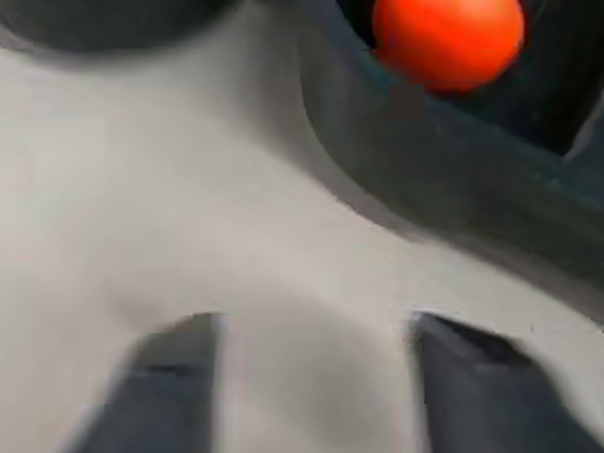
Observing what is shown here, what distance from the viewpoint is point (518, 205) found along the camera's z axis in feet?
0.353

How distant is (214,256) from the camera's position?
0.123 m

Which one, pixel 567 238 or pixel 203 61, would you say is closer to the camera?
pixel 567 238

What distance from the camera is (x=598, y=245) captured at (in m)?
0.106

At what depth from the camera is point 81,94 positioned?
0.450 feet

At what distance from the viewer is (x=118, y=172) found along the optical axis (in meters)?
0.130

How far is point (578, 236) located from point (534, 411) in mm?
22

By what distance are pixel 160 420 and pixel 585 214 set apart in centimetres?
5.3

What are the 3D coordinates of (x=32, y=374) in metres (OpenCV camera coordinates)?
(-0.036, 0.020, 0.113)

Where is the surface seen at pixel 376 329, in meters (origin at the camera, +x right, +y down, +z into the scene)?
(0.010, 0.014, 0.117)

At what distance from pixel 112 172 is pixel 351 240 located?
0.037 meters

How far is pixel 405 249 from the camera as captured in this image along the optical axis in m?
0.124

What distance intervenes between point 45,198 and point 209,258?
0.088 ft

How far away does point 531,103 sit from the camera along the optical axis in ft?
0.414

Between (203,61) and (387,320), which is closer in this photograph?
(387,320)

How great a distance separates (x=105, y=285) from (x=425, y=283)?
44mm

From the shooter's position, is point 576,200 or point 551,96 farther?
point 551,96

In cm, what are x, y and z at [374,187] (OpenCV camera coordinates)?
(1.0, -0.5, 12.4)

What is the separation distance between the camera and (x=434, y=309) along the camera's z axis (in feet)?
0.391

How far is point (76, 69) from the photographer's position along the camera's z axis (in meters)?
0.139

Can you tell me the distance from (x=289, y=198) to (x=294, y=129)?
0.039 ft
